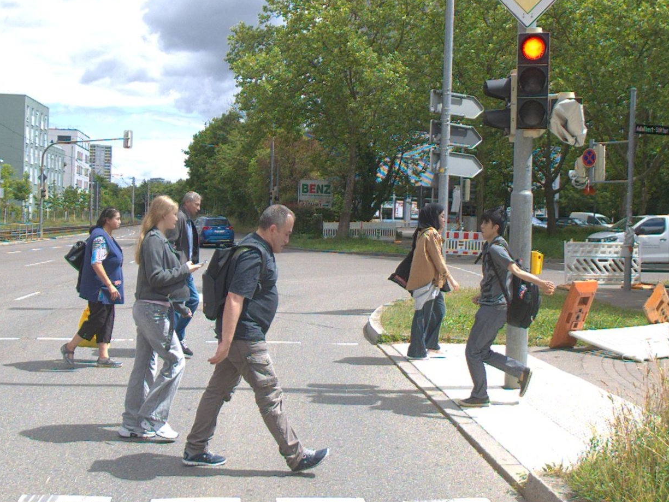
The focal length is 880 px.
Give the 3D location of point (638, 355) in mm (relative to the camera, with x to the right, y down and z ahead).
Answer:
(3441, 1122, 10291)

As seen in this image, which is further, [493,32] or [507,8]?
[493,32]

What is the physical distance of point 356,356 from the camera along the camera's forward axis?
10011 mm

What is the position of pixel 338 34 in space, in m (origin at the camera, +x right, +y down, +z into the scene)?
(0.20, -9.43, 40.08)

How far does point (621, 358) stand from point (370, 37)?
36338 mm

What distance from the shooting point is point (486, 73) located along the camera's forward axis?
4746 cm

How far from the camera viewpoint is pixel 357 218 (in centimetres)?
5386

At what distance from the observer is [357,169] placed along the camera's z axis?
53.2 meters

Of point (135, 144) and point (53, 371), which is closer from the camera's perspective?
point (53, 371)

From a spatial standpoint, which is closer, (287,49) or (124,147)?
(287,49)

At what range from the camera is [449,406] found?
24.2ft

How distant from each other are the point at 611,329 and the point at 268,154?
1984 inches

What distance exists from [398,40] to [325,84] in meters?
4.50

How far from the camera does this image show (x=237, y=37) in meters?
43.0

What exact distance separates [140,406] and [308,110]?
42.0 meters

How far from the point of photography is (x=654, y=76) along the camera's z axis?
3520 cm

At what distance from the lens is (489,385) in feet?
24.0

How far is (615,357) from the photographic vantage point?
10.4 m

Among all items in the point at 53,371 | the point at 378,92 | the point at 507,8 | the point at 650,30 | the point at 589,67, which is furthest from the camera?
the point at 378,92

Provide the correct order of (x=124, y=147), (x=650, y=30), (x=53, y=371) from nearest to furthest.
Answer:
(x=53, y=371), (x=650, y=30), (x=124, y=147)

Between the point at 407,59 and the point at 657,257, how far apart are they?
50.6 ft

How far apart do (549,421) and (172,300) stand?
2976 mm

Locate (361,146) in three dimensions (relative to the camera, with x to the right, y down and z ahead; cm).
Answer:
(165, -622, 5480)
